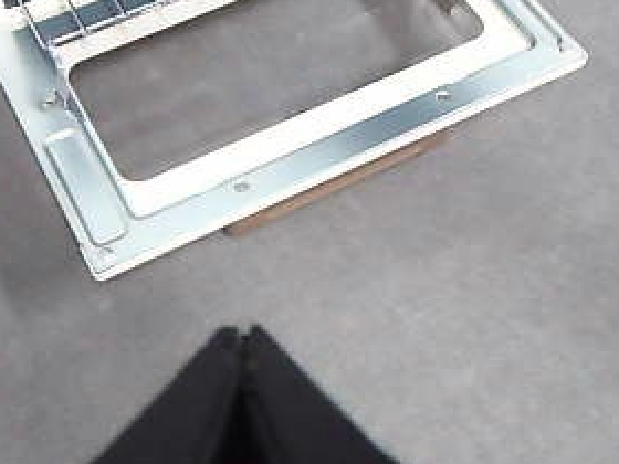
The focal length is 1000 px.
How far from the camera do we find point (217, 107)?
1.878ft

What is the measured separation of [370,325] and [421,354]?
0.03 meters

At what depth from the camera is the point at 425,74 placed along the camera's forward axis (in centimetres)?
54.1

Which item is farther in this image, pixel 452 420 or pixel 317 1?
pixel 317 1

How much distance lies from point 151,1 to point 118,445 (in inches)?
19.10

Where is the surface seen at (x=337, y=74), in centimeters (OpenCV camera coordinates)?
(1.6, -9.3, 58.9)

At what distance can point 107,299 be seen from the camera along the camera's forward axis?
0.51m

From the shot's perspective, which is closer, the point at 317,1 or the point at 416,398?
the point at 416,398

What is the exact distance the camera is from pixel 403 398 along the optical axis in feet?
1.64

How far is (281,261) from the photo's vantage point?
0.53m

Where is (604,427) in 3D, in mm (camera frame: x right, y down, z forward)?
(140, 93, 501)

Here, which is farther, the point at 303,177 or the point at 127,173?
the point at 127,173

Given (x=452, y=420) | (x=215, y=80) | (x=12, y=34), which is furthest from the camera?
(x=215, y=80)

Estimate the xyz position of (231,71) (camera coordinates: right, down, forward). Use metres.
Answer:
(-0.046, -0.094, 0.584)

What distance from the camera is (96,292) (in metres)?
0.51

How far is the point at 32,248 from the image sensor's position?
0.52 metres

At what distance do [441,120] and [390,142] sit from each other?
0.03 m

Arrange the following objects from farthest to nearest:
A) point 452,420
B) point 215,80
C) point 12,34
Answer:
1. point 215,80
2. point 12,34
3. point 452,420

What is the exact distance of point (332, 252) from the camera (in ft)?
1.75

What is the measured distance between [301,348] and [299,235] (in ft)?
0.21

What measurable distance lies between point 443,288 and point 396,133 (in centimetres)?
8.4

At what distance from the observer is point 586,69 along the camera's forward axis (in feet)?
1.97

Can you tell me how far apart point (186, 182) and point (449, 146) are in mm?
161
